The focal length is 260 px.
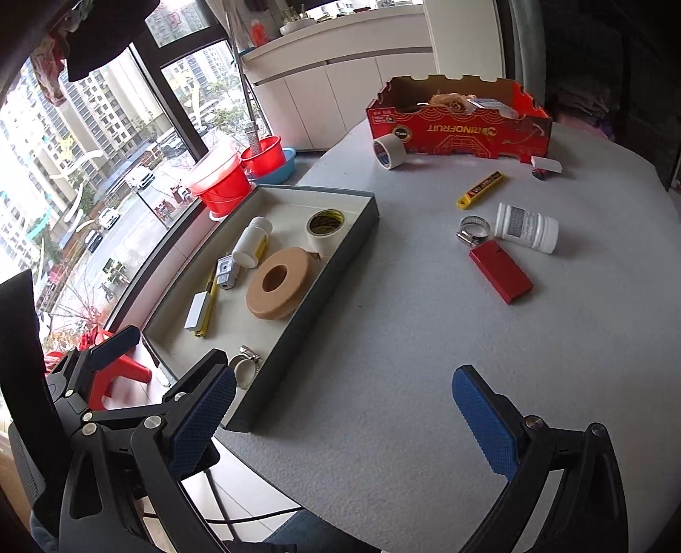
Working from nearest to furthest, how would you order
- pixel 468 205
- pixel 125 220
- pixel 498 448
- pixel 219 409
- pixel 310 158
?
pixel 498 448
pixel 219 409
pixel 468 205
pixel 125 220
pixel 310 158

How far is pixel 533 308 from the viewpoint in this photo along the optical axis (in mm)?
199

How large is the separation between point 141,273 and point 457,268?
1566 mm

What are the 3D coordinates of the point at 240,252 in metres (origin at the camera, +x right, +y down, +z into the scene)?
(-0.122, -0.045, 0.290)

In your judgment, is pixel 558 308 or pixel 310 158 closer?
pixel 558 308

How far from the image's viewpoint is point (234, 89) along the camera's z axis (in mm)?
1235

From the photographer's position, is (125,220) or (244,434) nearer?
(244,434)

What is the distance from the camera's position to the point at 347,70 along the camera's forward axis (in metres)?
0.94

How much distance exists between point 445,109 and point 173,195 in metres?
1.58

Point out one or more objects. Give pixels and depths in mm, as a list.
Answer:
- yellow cutter (480, 189): 285 mm
- red cardboard box (462, 123): 300 mm
- hose clamp (473, 230): 263 mm
- tape roll (390, 151): 333 mm
- red block (501, 271): 217 mm
- small white block (546, 164): 271 mm

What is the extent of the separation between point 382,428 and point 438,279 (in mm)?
147

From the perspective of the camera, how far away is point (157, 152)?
108.7 cm

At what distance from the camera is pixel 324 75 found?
100.7 centimetres

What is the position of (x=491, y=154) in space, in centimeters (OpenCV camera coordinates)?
(23.1, -21.4, 32.2)

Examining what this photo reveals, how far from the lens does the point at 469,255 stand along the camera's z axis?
24.5 centimetres

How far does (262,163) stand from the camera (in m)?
1.37

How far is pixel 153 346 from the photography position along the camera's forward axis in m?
0.26

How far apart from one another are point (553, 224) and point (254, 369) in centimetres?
33.4
